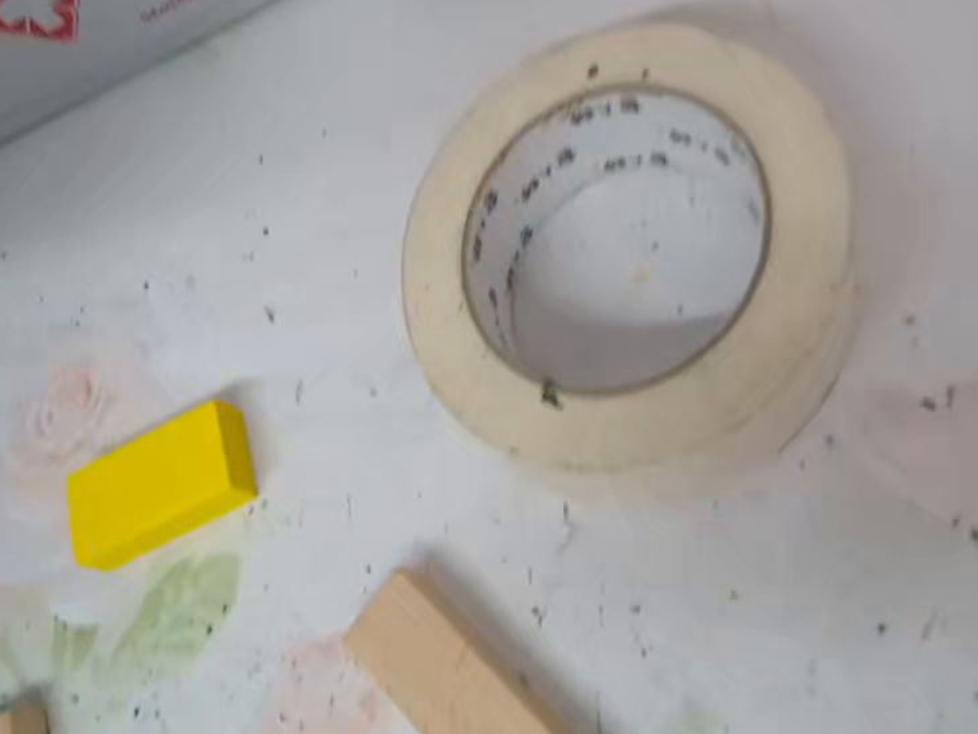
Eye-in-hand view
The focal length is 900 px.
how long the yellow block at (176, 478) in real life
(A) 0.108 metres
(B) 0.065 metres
B
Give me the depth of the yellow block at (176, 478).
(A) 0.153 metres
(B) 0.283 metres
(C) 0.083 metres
B
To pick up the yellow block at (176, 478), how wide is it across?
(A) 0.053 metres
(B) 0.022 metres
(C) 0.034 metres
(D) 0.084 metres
C
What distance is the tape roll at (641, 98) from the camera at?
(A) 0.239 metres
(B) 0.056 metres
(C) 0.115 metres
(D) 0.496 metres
A
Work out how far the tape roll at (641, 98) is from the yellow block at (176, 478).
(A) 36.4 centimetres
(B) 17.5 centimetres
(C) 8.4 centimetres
B
